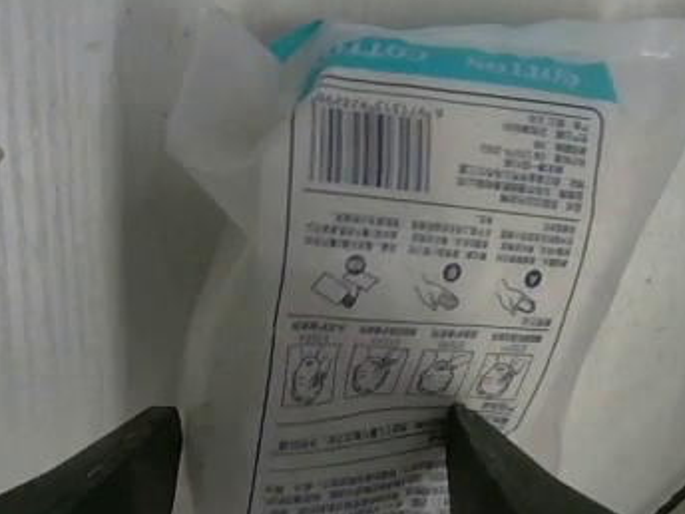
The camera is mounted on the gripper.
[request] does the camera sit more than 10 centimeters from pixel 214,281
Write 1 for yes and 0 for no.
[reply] 1
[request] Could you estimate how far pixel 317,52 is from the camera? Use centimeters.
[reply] approximately 13.4 centimeters
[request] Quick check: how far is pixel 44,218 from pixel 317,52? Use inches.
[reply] approximately 2.6 inches
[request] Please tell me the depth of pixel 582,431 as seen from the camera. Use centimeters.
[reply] approximately 19.2 centimeters
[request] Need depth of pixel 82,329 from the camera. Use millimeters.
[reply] approximately 164 millimeters
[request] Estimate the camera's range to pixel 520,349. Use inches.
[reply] approximately 5.4 inches
